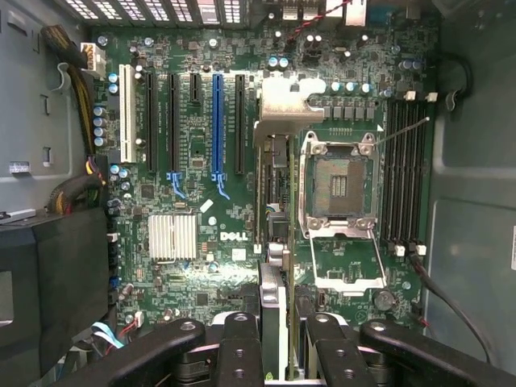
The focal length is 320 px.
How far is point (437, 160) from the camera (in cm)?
30.5
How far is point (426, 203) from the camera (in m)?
0.312
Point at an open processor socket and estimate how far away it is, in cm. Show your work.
Position in the image: (339, 185)
Edge pixels: (337, 233), (339, 141)
Apparent size = √((339 − 337)² + (233 − 141)²) = 92 px
True size ≈ 8.7 cm
Distance from the camera = focal length × true size / apparent size = 320 × 8.7 / 92 = 30.3 cm
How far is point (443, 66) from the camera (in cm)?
29.4
